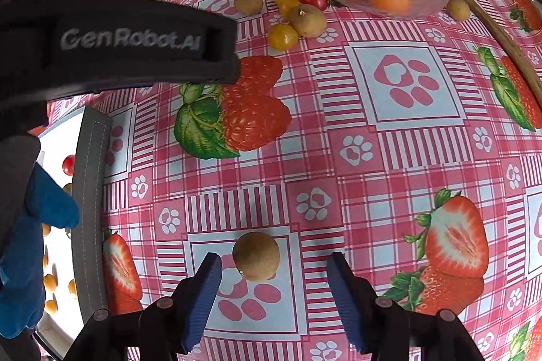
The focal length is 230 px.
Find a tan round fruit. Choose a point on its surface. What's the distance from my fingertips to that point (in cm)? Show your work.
Where the fingertips would meet: at (275, 262), depth ≈ 12.9 cm
Tan round fruit: at (255, 249), depth ≈ 11.6 cm
Ahead = object depth - fingertip depth = 11.6 - 12.9 = -1.3 cm
Right of the fingertips ≈ -1.1 cm
Down from the fingertips ≈ -1.1 cm
Total distance = √(ahead² + right² + down²) = √((-1.3)² + (-1.1)² + (-1.1)²) = 2.0 cm
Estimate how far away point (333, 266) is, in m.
0.10
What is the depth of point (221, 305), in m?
0.13
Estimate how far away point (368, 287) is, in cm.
8.2
